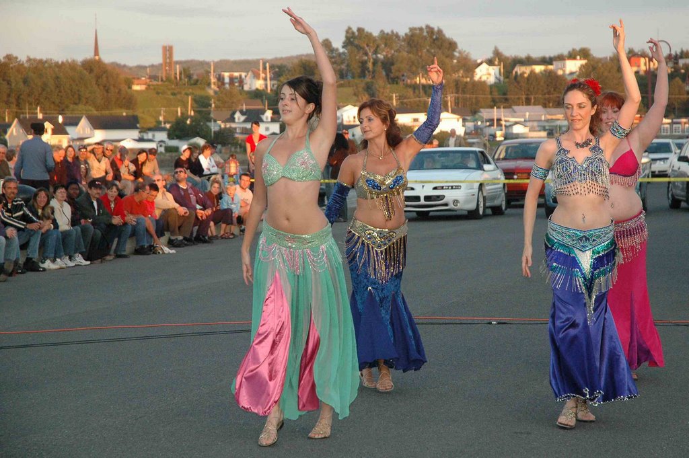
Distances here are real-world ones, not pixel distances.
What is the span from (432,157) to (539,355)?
51.6 ft

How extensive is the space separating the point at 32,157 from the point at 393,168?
1103 cm

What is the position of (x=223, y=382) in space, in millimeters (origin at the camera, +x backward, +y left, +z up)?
(-6805, 847, -1075)

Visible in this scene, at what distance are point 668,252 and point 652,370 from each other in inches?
312

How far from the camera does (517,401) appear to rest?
626cm

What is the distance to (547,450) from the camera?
5184 mm

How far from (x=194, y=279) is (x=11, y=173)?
6791mm

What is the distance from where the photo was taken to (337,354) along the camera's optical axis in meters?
5.61

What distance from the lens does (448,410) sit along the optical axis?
602cm

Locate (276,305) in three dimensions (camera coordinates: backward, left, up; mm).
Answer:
(-5516, 384, -436)

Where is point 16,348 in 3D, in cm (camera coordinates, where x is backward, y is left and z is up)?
(-825, 279, -101)

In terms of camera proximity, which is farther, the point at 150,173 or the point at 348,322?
the point at 150,173

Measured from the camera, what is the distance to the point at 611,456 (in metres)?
5.06

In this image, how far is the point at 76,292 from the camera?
1174 centimetres

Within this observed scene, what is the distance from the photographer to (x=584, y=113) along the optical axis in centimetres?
604

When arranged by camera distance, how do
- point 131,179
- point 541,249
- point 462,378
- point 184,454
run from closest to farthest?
point 184,454, point 462,378, point 541,249, point 131,179

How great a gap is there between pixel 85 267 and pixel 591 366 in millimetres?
10211

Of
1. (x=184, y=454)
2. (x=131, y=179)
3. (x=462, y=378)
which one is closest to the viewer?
(x=184, y=454)

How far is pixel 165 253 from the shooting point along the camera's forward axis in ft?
54.0

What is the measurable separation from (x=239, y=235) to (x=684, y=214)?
397 inches

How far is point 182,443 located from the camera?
17.5ft

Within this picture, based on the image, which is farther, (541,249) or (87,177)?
(87,177)

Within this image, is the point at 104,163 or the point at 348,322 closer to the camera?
the point at 348,322
